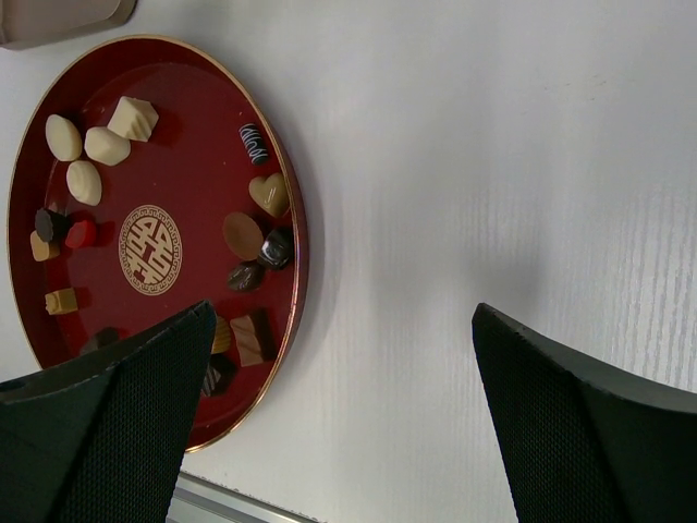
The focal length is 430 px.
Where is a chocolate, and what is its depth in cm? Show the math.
Position in the image: (269, 194)
Opposite edges: (265, 177), (273, 216)
Apparent span = √((273 − 265)² + (216 − 177)²) = 40 px
Actual span ≈ 2.4 cm
Depth = focal length × actual span / apparent span = 430 × 2.4 / 40 = 25.8 cm
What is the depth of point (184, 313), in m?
0.129
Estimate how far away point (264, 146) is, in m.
0.273
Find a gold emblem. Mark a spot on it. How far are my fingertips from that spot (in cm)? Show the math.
Where the fingertips would meet: pixel (342, 312), depth ≈ 14.9 cm
Gold emblem: pixel (150, 250), depth ≈ 32.8 cm
Forward = object depth − fingertip depth = 32.8 − 14.9 = 17.9 cm
Right of the fingertips ≈ -15.1 cm
Down from the fingertips ≈ -2.6 cm
Distance = √(forward² + right² + down²) = √(17.9² + (-15.1)² + (-2.6)²) = 23.6 cm
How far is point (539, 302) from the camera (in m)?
0.217
